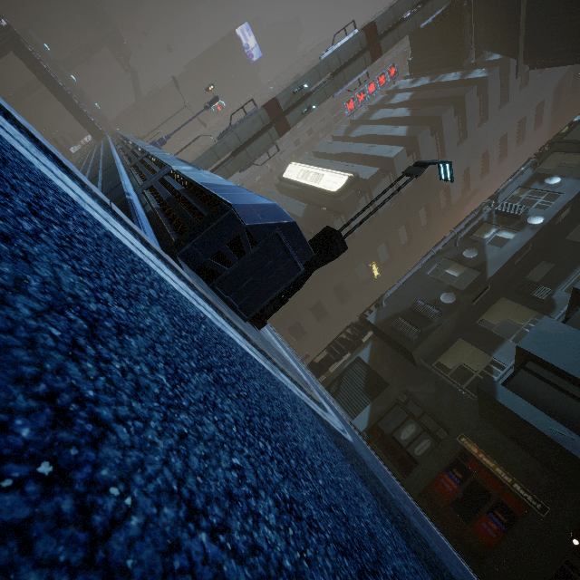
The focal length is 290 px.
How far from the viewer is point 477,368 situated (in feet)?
41.8

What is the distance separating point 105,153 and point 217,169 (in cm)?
801

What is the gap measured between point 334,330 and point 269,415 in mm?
29659

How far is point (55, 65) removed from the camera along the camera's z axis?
2361 inches

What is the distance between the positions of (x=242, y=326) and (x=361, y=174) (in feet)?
79.3

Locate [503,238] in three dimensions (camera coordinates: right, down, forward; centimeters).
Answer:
(1071, -257, 1455)

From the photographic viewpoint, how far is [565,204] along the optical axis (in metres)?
14.0

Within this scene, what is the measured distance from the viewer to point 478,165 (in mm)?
30891

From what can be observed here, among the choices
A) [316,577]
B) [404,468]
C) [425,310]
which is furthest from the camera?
[425,310]

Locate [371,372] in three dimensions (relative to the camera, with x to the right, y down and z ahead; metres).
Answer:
(4.17, 4.22, 14.92)

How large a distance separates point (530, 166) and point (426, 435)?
627 inches

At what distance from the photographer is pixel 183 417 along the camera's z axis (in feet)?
3.66

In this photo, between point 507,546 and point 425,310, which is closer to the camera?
point 507,546

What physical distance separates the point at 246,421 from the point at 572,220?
800 inches

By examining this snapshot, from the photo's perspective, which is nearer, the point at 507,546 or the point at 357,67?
the point at 507,546

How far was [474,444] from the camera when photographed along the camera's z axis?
11.0 metres

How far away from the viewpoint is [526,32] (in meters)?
19.7

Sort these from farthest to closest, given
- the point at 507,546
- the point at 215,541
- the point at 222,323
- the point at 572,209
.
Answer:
the point at 572,209, the point at 507,546, the point at 222,323, the point at 215,541

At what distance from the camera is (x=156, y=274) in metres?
2.50

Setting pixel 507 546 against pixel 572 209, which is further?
pixel 572 209

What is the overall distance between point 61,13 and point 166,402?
382ft

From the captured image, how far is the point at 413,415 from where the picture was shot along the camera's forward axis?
12.8 metres

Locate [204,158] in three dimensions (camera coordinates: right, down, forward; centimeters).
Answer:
(-547, -842, 1852)
